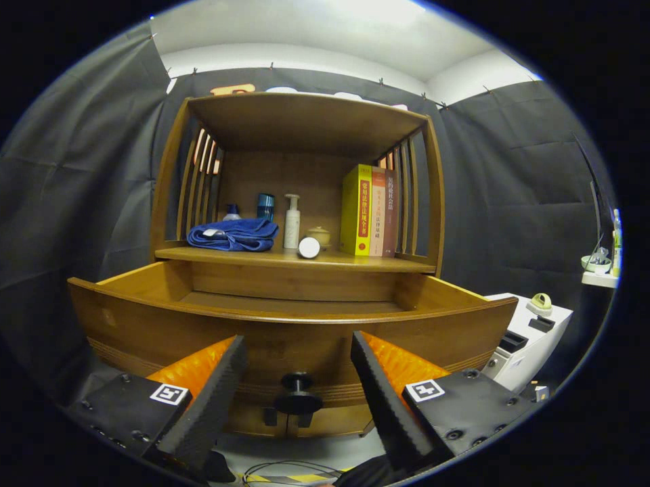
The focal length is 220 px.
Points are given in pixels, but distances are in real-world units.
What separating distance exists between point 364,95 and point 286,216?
51.51 inches

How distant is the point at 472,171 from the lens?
126.8cm

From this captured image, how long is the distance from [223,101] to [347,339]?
0.544m

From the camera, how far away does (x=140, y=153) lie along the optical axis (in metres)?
0.750

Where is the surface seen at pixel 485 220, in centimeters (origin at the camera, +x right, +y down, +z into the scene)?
(108.7, -18.6, 120.4)

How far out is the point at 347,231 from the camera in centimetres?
65.4

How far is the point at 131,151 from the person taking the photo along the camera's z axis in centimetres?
68.9

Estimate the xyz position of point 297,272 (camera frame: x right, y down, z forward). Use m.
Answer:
(-0.062, 0.075, 0.499)

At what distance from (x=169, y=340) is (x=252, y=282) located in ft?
1.146

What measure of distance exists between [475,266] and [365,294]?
1.170 meters

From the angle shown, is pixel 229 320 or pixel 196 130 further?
pixel 196 130

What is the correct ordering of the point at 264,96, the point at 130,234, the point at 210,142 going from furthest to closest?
1. the point at 130,234
2. the point at 210,142
3. the point at 264,96

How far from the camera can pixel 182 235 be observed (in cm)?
44.0

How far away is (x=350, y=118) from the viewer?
0.456 meters

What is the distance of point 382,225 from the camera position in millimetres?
573

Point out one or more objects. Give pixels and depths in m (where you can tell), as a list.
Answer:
- folded blue towel (233, 235): 0.424 m
- small blue bottle (265, 205): 0.638 m
- small tan pot (319, 235)
- countertop (333, 260)
- white pump bottle (292, 222): 0.667 m
- dark round knob (297, 391)

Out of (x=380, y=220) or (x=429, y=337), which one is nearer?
(x=429, y=337)

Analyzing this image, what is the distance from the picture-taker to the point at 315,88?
114.4 centimetres
